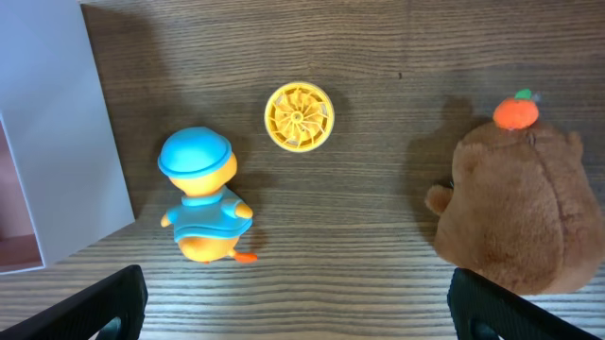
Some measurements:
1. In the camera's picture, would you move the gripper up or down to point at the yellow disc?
Up.
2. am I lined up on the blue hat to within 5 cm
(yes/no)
No.
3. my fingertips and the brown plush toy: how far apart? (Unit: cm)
14.8 cm.
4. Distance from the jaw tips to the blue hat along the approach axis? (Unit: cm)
12.9 cm.
